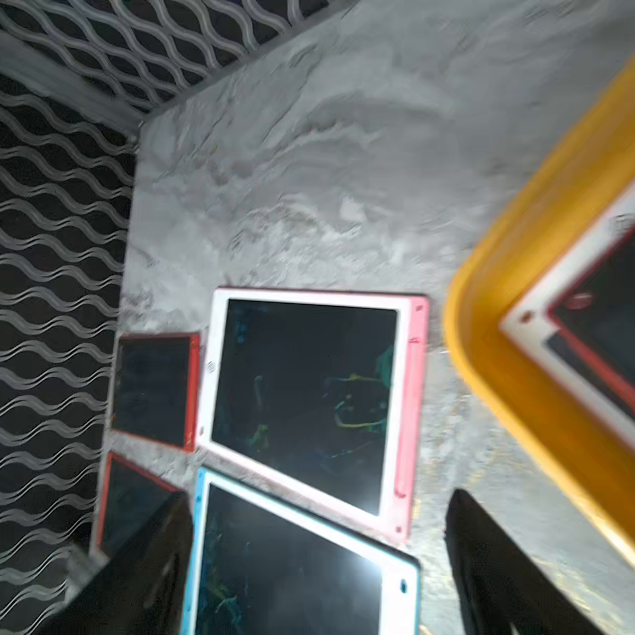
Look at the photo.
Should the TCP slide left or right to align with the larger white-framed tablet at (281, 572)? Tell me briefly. Looks like left.
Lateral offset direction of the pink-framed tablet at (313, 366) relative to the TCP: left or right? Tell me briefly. Left, that's it.
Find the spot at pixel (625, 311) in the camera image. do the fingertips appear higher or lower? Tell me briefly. In the camera image, the fingertips appear lower than the spot at pixel (625, 311).
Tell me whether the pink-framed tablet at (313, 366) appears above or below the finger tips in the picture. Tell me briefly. The pink-framed tablet at (313, 366) appears above the finger tips in the picture.
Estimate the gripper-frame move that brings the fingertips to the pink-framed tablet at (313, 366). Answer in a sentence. Go 1.3 cm to the left, 12.0 cm down and 23.9 cm forward.
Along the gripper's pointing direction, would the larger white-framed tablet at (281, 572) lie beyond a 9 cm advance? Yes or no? Yes.
